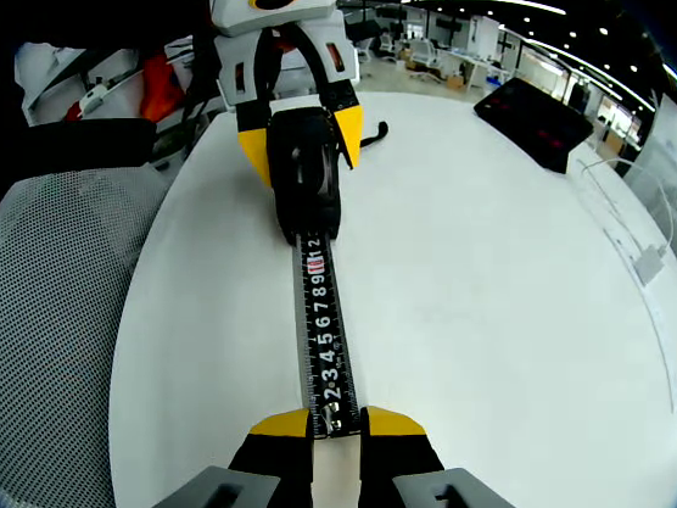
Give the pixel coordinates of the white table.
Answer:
(493, 339)

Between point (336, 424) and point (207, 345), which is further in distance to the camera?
point (207, 345)

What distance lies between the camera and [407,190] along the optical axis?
0.757 feet

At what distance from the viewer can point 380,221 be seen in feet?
0.676

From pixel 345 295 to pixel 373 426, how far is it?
0.093m

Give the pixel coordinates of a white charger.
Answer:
(648, 263)

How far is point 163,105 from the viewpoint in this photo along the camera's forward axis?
883 millimetres

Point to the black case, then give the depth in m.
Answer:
(307,189), 0.163 m

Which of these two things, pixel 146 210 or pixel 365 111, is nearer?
pixel 146 210

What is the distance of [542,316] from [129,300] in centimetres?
33.0

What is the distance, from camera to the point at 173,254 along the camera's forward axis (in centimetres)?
19.3

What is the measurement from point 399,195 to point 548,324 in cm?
16.7

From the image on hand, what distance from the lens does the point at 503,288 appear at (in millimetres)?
161

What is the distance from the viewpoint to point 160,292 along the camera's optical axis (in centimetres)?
16.8

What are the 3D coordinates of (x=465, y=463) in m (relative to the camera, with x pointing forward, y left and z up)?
(0.092, -0.070, -0.111)

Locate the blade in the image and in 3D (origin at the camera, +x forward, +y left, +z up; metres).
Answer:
(322,325), at (0.138, 0.009, -0.040)

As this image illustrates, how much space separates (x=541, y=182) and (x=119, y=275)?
49.9cm

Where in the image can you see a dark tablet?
[538, 109]

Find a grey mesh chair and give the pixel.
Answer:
[31, 339]

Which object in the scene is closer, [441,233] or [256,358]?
[256,358]

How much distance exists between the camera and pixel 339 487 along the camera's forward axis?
0.090 m

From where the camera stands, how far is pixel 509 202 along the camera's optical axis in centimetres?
22.1

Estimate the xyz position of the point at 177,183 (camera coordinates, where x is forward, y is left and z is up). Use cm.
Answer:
(27.4, 20.3, 9.5)
